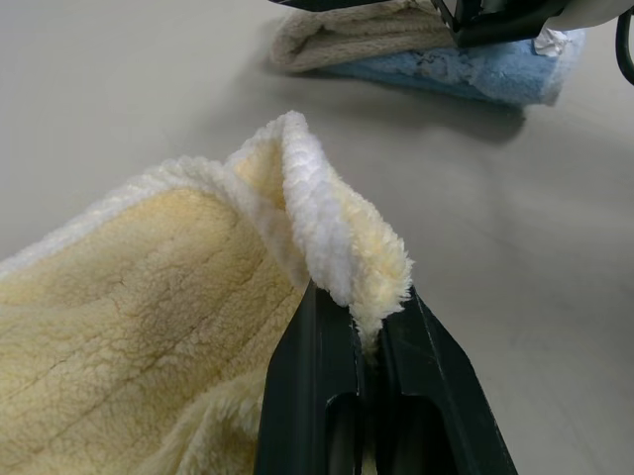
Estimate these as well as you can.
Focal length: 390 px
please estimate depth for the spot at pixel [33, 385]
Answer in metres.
0.095 metres
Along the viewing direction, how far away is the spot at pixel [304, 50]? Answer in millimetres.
264 millimetres
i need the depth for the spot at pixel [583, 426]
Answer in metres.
0.133 metres
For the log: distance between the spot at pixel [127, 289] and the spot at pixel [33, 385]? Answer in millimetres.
31 millimetres
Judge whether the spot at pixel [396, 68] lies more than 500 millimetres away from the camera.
no
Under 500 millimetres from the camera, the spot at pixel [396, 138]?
yes
